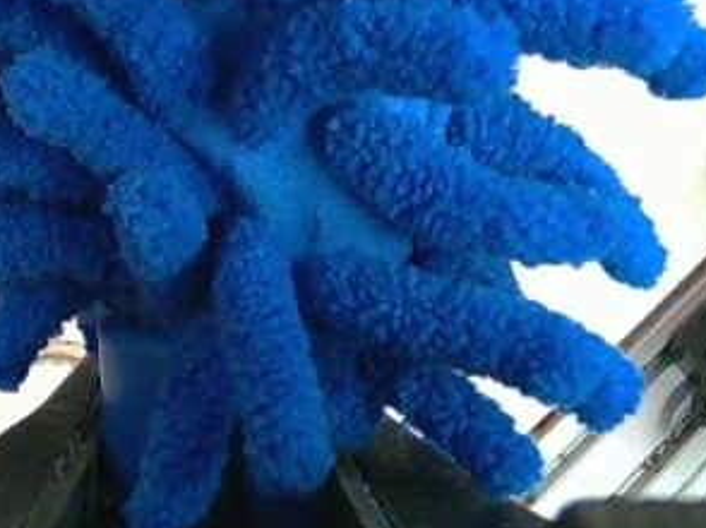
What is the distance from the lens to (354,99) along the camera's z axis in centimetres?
8.6

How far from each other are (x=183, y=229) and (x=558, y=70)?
0.461 meters

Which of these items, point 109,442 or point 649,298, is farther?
point 649,298

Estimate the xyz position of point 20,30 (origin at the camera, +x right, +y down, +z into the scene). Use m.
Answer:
(-0.031, -0.022, 0.084)

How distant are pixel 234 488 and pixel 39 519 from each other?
0.91 inches

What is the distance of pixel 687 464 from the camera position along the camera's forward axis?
46.6 cm

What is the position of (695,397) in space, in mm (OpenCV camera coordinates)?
(161, 63, 477)

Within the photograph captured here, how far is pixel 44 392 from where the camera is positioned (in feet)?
1.229

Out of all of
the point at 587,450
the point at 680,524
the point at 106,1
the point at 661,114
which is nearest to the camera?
the point at 680,524

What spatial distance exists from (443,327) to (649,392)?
41.0 cm

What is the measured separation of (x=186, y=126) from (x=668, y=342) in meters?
0.434

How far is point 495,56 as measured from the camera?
0.078 meters

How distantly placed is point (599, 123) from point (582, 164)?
0.439m

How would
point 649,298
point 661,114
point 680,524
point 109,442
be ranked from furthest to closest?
point 661,114 → point 649,298 → point 109,442 → point 680,524

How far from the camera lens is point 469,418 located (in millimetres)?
97

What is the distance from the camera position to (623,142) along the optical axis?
1.695ft

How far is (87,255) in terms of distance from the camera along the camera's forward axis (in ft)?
0.304

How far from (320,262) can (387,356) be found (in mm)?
12

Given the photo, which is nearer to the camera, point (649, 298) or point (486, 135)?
point (486, 135)

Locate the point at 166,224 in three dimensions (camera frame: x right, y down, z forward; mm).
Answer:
(-17, -4, 84)

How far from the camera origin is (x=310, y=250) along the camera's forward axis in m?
0.092

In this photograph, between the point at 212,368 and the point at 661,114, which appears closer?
the point at 212,368

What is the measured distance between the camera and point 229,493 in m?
0.094
